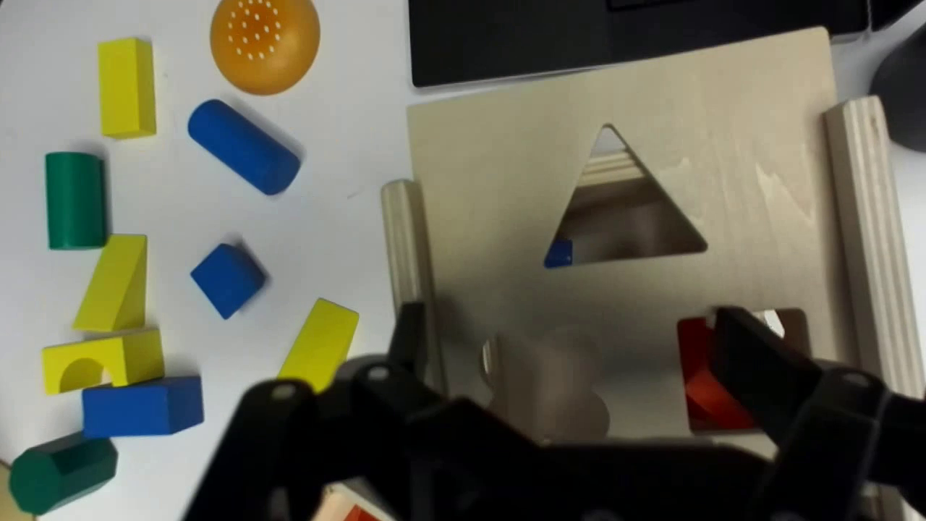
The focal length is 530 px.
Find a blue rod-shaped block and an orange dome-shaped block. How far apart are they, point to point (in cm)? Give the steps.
Blue rod-shaped block: pixel (244, 146), depth ≈ 30.4 cm
Orange dome-shaped block: pixel (265, 45), depth ≈ 31.3 cm
Difference across the image ≈ 6.2 cm
Depth difference = 31.3 - 30.4 = 0.9 cm
Distance = √(difference across the image² + depth difference²) = √(6.2² + 0.9²) = 6.3 cm
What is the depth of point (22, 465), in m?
0.319
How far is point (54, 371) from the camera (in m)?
0.327
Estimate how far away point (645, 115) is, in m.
0.161
